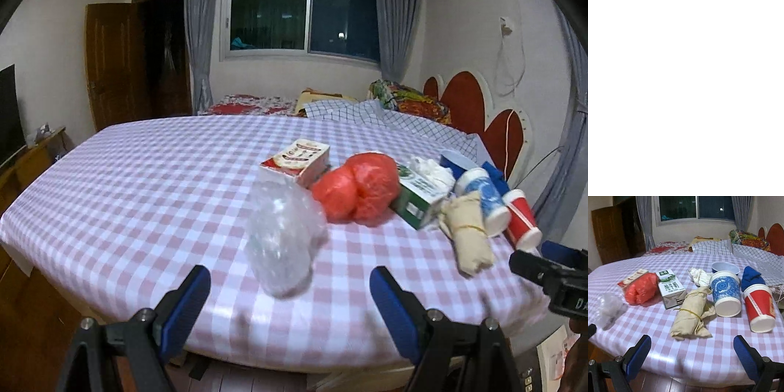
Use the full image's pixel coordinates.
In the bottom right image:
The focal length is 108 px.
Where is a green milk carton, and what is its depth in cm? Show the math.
Pixel: (671, 288)
Endpoints: (660, 291), (682, 284)
Span in the image = √((682 - 660)² + (291 - 284)²) = 23 px
Physical span ≈ 5.3 cm
Depth = focal length × physical span / span in the image = 108 × 5.3 / 23 = 24.9 cm
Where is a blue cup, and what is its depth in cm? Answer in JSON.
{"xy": [726, 295], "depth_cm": 19.0}
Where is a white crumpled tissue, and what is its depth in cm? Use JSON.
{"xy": [699, 276], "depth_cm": 28.6}
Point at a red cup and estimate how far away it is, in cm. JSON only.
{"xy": [760, 307], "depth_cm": 16.5}
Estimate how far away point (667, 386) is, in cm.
68.0
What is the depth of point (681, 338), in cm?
18.2
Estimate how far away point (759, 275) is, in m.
0.239
